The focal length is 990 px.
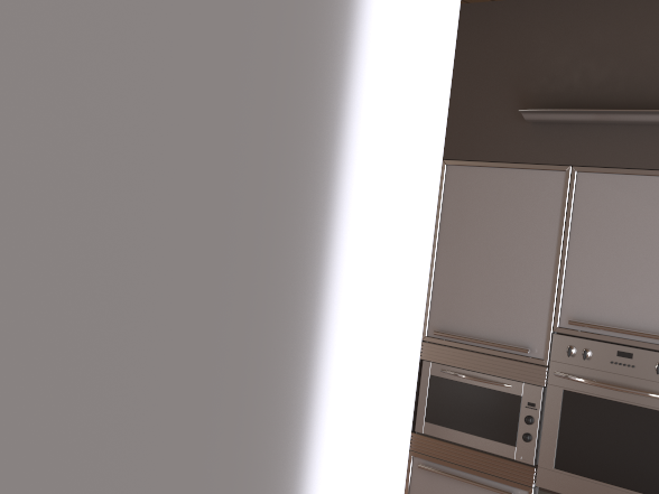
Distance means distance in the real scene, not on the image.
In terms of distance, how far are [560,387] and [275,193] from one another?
3250 mm

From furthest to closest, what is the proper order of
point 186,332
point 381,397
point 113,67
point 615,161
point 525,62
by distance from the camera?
point 525,62 → point 615,161 → point 381,397 → point 186,332 → point 113,67

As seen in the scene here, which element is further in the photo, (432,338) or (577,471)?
(432,338)

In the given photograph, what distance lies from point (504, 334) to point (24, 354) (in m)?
3.51

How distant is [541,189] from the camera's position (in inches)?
152

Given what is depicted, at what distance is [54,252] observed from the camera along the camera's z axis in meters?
0.55

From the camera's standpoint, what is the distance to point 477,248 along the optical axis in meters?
4.04

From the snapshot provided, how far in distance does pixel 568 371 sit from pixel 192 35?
131 inches

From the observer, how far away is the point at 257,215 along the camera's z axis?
66cm

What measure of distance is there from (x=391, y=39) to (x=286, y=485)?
34 cm

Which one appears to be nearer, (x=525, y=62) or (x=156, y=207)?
(x=156, y=207)

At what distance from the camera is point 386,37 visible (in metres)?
0.74

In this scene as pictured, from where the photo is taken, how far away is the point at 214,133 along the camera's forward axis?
24.8 inches

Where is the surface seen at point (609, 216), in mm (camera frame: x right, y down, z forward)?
(1023, -111, 3667)

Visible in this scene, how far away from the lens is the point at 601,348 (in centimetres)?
365

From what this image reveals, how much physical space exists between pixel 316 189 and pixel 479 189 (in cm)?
341

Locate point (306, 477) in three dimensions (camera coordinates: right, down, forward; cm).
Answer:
(-2, 17, 73)

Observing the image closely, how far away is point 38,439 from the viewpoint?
0.56 metres

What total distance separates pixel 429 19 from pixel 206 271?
32 cm

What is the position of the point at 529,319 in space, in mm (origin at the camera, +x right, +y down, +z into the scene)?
(772, 281, 3863)

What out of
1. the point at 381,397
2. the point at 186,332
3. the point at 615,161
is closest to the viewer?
the point at 186,332

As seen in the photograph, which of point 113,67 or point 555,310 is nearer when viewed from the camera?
point 113,67

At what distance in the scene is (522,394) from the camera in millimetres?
3857
